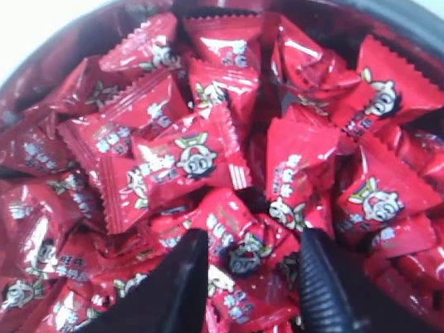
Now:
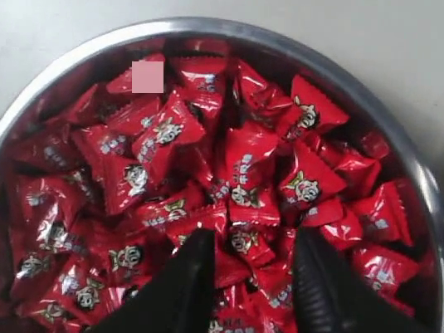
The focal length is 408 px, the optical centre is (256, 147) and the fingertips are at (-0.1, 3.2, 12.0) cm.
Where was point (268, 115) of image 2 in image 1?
[323, 98]
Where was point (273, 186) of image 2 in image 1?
[330, 199]
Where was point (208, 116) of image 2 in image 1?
[239, 102]
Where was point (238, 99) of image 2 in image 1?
[280, 75]
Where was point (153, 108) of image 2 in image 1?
[163, 91]
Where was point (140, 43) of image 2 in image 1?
out of view
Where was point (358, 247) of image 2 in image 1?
out of view
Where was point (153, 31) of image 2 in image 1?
out of view
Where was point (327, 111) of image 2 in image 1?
[414, 90]
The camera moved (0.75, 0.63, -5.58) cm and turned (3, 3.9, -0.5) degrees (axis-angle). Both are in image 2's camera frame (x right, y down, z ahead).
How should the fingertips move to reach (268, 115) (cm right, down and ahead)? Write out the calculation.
Same point in image 1: (323, 98)
Lens distortion: small
With the camera's turn undone = (323, 98) rotated by (-3, -3.9, 0.5) degrees = (295, 120)
Parallax in x = 295 - 268 = 27 px
Pixels from centre = 295 - 256 = 39 px
Depth = (focal length * move right - pixels from centre * move ahead) / parallax = (408 * 0.75 - 39 * (-5.58)) / 27 = (306 - (-217.62)) / 27 = 523.62 / 27 = 19.4 cm
Right of the camera = (x - centre x) * depth / focal length = (268 - 256) * 19.4 / 408 = 0.6 cm
Down from the camera = (y - centre y) * depth / focal length = (115 - 147) * 19.4 / 408 = -1.5 cm
From the fingertips = (right, down, depth) - fingertips = (0.6, -1.5, 19.4) - (-0.1, 3.2, 12.0) = (0.7, -4.7, 7.4) cm
Between the fingers? no
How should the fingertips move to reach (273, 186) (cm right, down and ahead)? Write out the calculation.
Same point in image 1: (330, 199)
Lens distortion: small
With the camera's turn undone = (330, 199) rotated by (-3, -3.9, 0.5) degrees = (302, 221)
Parallax in y = 221 - 186 = 35 px
Pixels from centre = 221 - 147 = 74 px
Depth = (focal length * move down - pixels from centre * move ahead) / parallax = (408 * 0.63 - 74 * (-5.58)) / 35 = (257.04 - (-412.92)) / 35 = 669.96 / 35 = 19.1 cm
Right of the camera = (x - centre x) * depth / focal length = (273 - 256) * 19.1 / 408 = 0.8 cm
Down from the camera = (y - centre y) * depth / focal length = (186 - 147) * 19.1 / 408 = 1.8 cm
From the fingertips = (right, down, depth) - fingertips = (0.8, 1.8, 19.1) - (-0.1, 3.2, 12.0) = (0.9, -1.4, 7.1) cm
Between the fingers? no
